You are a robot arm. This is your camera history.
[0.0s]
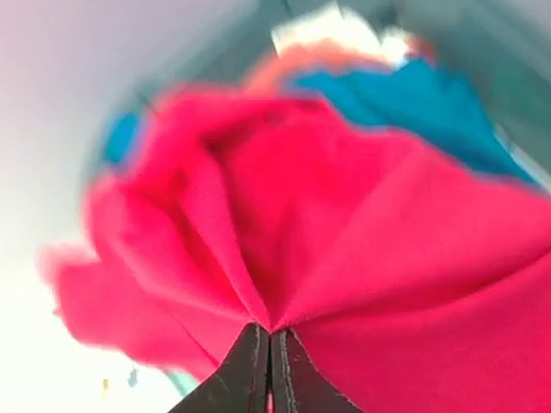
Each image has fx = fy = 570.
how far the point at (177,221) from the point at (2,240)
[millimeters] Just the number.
206
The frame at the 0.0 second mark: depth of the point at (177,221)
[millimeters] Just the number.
206
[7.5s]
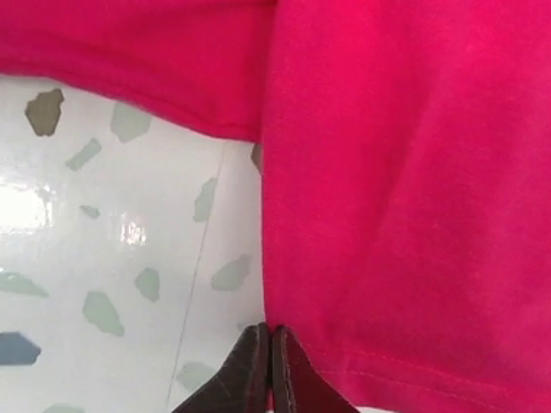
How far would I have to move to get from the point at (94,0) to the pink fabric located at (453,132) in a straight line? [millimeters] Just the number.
95
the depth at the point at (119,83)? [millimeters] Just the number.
144
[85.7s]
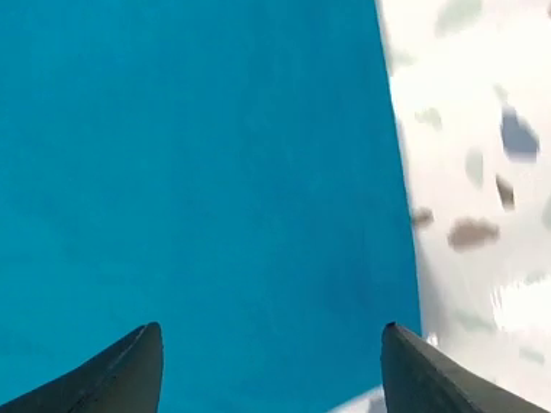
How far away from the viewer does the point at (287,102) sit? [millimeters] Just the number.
262
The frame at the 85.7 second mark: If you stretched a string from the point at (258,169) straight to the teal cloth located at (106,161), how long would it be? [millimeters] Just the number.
80
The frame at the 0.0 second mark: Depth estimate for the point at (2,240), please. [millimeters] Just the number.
358
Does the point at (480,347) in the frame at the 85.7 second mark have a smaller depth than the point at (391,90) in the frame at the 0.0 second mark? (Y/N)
Y
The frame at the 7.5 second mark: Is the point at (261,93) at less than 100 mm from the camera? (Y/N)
N
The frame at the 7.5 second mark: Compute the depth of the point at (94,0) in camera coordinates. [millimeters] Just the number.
138
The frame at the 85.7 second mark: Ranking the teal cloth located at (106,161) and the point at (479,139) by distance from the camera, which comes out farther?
teal cloth located at (106,161)
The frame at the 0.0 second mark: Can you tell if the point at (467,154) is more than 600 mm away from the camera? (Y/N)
N
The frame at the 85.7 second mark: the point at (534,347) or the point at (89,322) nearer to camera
point at (534,347)
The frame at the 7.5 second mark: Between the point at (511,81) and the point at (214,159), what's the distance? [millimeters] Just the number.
80
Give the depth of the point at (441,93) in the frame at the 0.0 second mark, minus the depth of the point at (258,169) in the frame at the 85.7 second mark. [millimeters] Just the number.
45
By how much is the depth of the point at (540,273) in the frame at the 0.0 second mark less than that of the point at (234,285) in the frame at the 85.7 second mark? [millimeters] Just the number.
44
